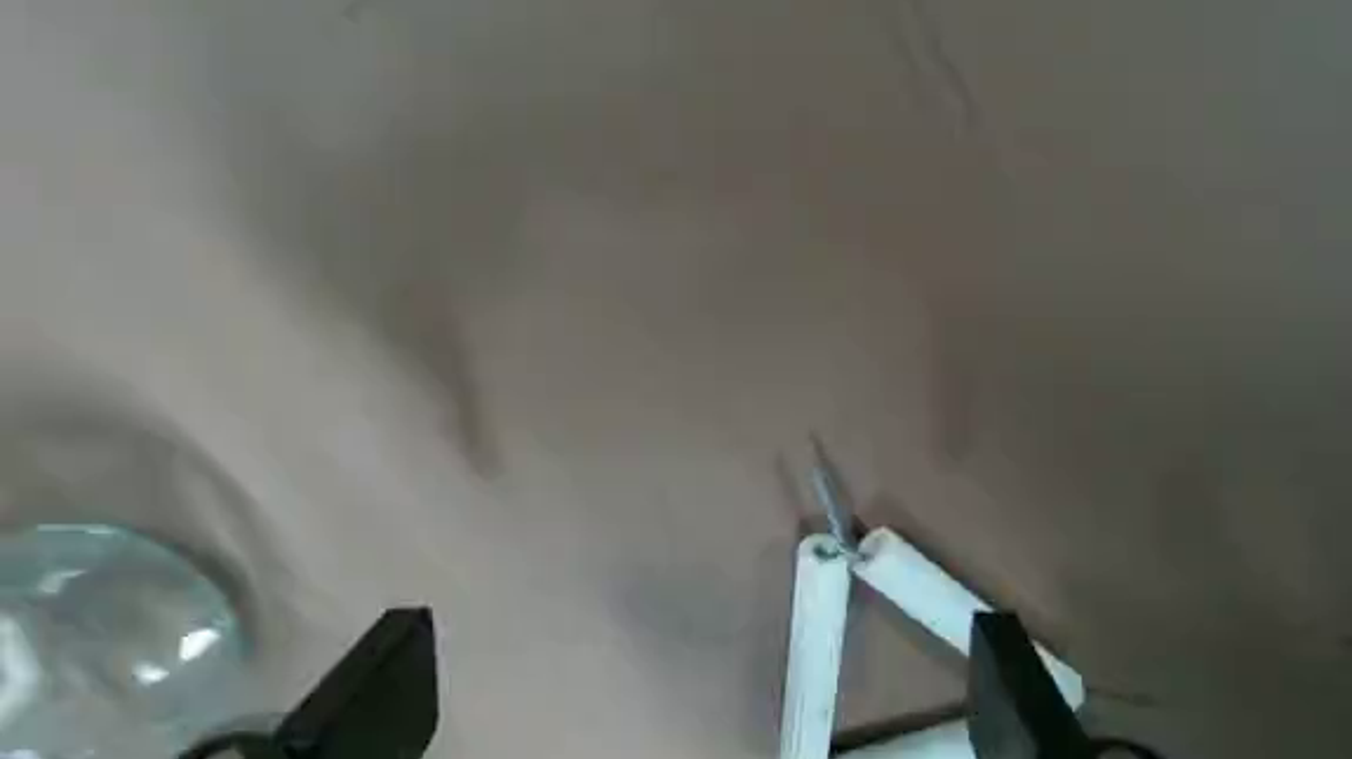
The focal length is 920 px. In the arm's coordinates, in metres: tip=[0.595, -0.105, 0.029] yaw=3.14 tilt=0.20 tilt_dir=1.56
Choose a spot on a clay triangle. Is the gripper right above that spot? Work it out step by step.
Clay triangle: pixel (859, 682)
Spot straight below the gripper: (717, 539)
Error right in the image ≈ 0.029 m
Error up in the image ≈ -0.036 m
Image right, in the arm's axes = (cos(yaw), sin(yaw)) = (cos(3.14), sin(3.14)) = (-1.000, 0.002)
Image up, in the arm's axes = (-sin(yaw), cos(yaw)) = (-0.002, -1.000)
Move = error right × image right + error up × image up = 0.029 × (-1.000, 0.002) + (-0.036) × (-0.002, -1.000) = (-0.029, 0.036) m
New position = tip + move = (0.595, -0.105) + (-0.029, 0.036) = (0.566, -0.069) m
Length of the move = √((-0.029)² + 0.036²) = 0.046 m
Lined up (within 0.02 m)? 0.046 ≥ 0.02, so no
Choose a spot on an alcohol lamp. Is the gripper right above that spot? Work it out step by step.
Alcohol lamp: pixel (95, 612)
Spot straight below the gripper: (717, 539)
Error right in the image ≈ -0.132 m
Error up in the image ≈ -0.017 m
Image right, in the arm's axes = (cos(yaw), sin(yaw)) = (cos(3.14), sin(3.14)) = (-1.000, 0.002)
Image up, in the arm's axes = (-sin(yaw), cos(yaw)) = (-0.002, -1.000)
Move = error right × image right + error up × image up = -0.132 × (-1.000, 0.002) + (-0.017) × (-0.002, -1.000) = (0.132, 0.017) m
New position = tip + move = (0.595, -0.105) + (0.132, 0.017) = (0.727, -0.088) m
Length of the move = √(0.132² + 0.017²) = 0.133 m
Lined up (within 0.02 m)? 0.133 ≥ 0.02, so no
